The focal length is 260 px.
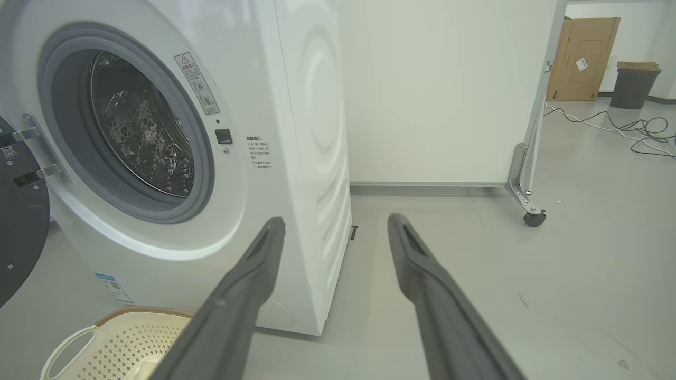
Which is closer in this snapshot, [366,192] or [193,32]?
[193,32]

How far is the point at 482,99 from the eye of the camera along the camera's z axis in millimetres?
872

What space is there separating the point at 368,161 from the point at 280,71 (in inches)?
29.28

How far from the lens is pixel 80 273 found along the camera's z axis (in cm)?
85.6

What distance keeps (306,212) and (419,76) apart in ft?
2.220

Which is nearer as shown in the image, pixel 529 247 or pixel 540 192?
pixel 529 247

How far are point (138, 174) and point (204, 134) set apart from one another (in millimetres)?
251

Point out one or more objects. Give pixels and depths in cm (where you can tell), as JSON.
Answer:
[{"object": "cardboard box", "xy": [581, 58], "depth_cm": 229.9}, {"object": "dark bin", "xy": [631, 85]}, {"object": "basket", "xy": [106, 343], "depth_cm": 50.8}]

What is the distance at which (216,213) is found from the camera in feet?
1.523

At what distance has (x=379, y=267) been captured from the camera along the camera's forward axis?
0.762 metres

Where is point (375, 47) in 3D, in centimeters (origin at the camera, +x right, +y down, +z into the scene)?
(12.5, -46.2, 84.8)

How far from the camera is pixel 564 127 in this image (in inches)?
67.66

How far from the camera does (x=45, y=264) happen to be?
36.01 inches

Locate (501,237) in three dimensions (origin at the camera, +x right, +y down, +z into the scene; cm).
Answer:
(52.5, 15.2, 83.5)

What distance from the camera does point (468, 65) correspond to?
830 millimetres

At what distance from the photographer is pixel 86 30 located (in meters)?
0.340

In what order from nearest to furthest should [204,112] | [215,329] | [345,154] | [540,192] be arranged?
1. [215,329]
2. [204,112]
3. [345,154]
4. [540,192]

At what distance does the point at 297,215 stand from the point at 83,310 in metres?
0.784
